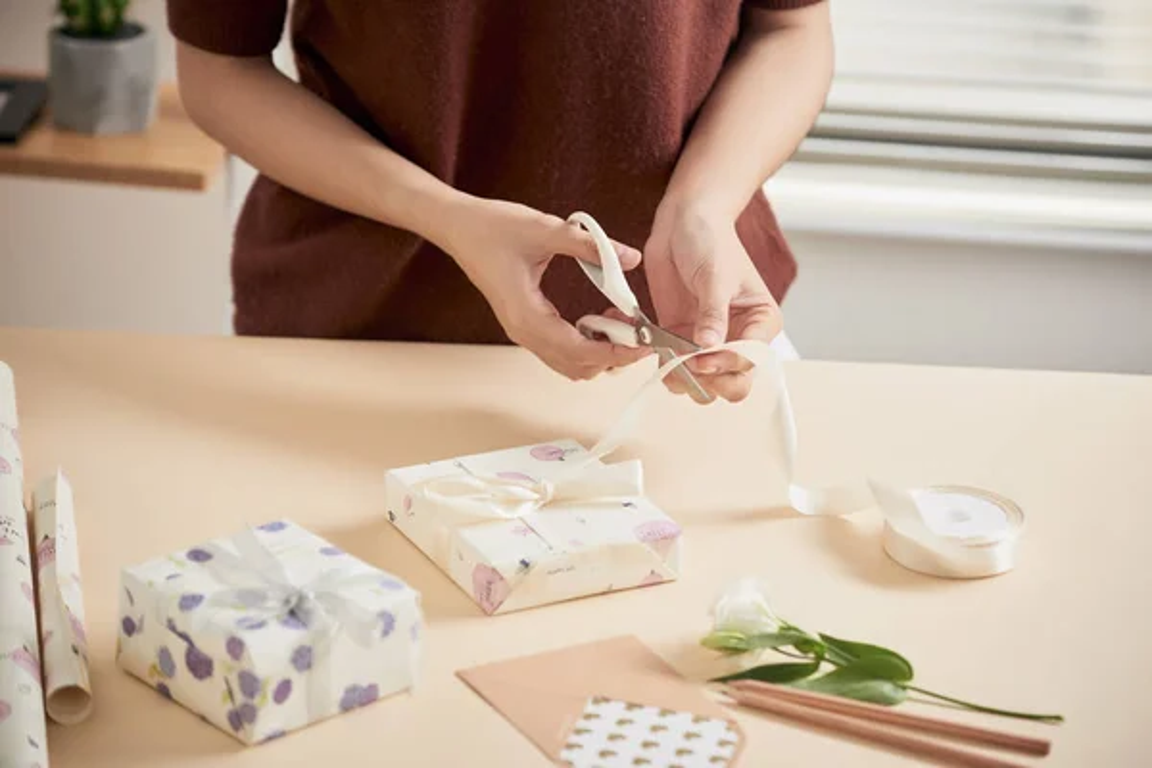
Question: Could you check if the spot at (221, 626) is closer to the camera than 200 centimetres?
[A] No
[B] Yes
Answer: B

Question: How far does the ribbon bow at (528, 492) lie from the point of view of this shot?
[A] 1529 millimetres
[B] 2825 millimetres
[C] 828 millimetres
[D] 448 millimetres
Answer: A

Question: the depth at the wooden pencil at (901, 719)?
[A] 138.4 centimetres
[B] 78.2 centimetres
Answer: A

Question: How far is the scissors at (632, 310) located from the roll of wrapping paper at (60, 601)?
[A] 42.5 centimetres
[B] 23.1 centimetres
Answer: A

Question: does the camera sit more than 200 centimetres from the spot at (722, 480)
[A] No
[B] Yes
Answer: A

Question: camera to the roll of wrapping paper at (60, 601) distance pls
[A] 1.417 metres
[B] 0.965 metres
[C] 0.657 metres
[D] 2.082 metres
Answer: A

